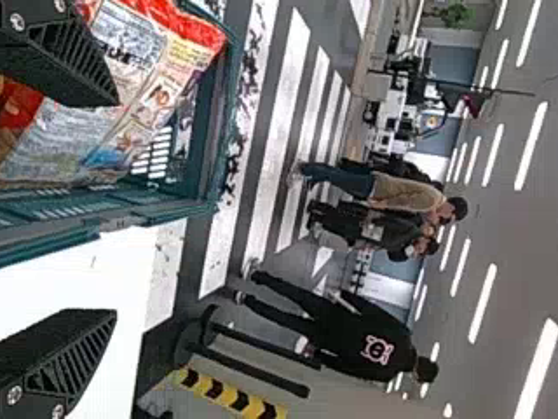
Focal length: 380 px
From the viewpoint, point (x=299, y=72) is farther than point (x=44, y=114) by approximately 319 cm.
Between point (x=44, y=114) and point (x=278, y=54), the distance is 286 cm.
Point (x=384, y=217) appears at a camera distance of 439 cm.
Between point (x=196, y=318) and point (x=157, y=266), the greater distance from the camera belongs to point (x=196, y=318).
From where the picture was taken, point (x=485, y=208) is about 730 cm away.
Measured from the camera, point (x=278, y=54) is 289 cm away.
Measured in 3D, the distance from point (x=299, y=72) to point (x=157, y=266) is 228 cm.
